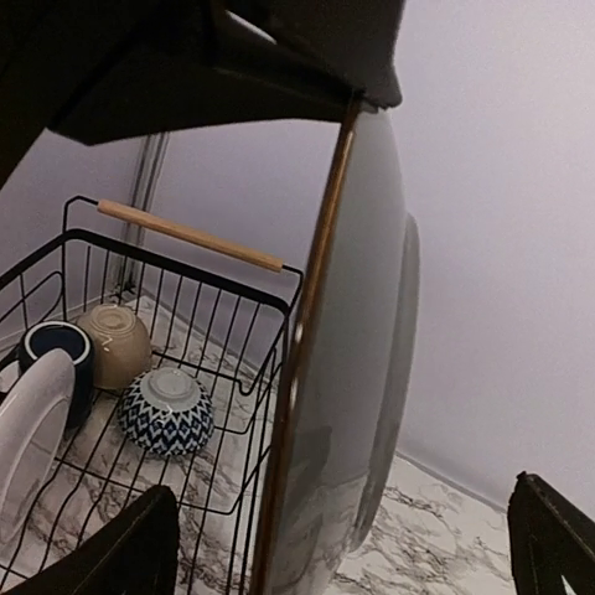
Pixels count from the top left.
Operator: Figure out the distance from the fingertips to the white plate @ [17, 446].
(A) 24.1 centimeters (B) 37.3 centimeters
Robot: A
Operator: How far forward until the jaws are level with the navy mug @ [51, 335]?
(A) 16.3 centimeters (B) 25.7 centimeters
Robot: B
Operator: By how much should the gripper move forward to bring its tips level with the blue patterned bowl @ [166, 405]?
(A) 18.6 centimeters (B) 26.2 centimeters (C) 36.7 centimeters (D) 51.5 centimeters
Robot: B
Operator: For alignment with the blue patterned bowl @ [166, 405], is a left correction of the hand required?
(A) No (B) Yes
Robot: B
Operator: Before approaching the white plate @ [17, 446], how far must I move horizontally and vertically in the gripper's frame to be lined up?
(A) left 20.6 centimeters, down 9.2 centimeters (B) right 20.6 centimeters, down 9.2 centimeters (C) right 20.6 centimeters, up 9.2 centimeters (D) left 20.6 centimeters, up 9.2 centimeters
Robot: A
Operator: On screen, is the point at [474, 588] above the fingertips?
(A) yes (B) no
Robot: B
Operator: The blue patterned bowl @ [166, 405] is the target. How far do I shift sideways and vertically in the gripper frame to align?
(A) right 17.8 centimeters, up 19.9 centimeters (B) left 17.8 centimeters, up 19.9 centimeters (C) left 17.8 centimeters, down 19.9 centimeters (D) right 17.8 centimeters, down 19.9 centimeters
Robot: C
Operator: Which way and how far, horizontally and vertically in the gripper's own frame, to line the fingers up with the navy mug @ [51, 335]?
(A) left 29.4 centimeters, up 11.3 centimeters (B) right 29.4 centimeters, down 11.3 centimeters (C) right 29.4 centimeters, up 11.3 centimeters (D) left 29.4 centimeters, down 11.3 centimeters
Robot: D
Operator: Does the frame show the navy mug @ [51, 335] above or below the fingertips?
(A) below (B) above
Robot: B
